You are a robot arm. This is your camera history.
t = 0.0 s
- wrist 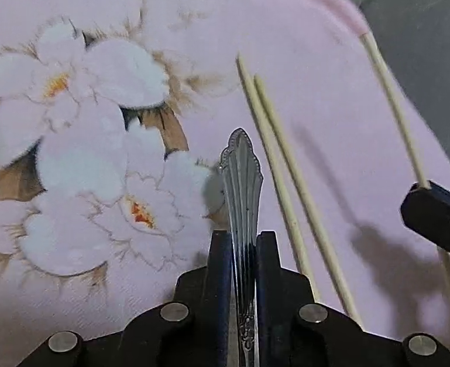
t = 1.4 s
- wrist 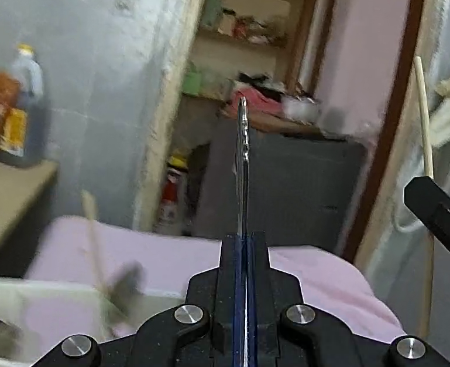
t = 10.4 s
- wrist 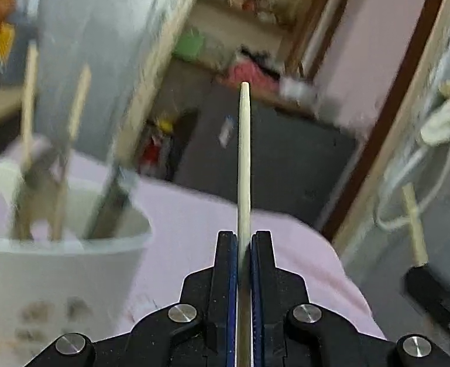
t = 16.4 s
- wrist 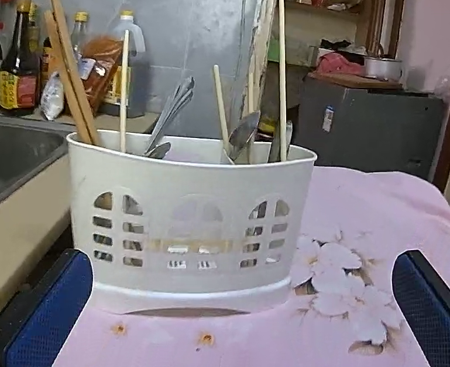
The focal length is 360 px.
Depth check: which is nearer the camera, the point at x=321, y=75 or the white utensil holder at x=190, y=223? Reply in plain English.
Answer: Closer: the white utensil holder at x=190, y=223
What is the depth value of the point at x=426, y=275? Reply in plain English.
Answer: Around 3.5 inches.
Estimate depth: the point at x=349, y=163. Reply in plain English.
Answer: Around 52.7 inches.
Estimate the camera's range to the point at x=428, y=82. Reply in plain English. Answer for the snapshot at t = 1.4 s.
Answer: Roughly 36.3 inches.
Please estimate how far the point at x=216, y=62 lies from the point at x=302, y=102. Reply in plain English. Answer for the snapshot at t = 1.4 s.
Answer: Close to 28.3 inches.
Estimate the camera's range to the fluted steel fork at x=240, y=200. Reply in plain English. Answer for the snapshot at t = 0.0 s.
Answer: About 5.4 inches.
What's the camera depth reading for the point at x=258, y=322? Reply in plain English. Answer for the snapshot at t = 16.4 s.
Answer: Roughly 10.7 inches.
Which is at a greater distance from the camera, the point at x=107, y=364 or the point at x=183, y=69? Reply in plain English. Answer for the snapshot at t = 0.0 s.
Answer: It's the point at x=183, y=69.
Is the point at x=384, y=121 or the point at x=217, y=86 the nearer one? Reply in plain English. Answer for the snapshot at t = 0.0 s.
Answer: The point at x=217, y=86, by the look of it.
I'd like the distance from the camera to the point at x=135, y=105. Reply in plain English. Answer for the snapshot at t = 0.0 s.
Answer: Looks like 6.8 inches.
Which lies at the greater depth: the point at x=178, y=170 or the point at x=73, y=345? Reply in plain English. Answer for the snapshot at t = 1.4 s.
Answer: The point at x=178, y=170 is the more distant one.
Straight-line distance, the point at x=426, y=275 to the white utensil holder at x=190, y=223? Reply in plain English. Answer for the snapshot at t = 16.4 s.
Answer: About 6.7 inches apart.
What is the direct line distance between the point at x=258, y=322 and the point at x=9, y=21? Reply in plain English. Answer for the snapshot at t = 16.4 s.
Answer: I'd say 38.7 inches.
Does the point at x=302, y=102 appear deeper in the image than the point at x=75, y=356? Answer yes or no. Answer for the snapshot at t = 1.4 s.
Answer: yes
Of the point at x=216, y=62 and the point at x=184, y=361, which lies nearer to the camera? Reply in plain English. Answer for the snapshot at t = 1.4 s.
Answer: I'd say the point at x=184, y=361.
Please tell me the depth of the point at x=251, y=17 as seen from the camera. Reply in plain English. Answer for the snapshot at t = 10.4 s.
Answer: Looks like 77.2 inches.
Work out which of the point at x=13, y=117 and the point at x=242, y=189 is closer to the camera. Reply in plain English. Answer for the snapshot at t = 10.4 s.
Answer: Closer: the point at x=242, y=189
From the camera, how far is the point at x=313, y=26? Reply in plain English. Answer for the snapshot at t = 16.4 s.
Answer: I'd estimate 79.9 inches.
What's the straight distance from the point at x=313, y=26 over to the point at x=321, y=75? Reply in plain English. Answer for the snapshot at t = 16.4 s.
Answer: Estimated: 30.6 inches.
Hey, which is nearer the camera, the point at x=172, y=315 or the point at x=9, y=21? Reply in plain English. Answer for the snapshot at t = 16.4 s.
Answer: That's the point at x=172, y=315.
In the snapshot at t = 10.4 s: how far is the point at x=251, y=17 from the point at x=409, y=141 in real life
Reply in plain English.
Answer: About 55.1 inches, straight-line.
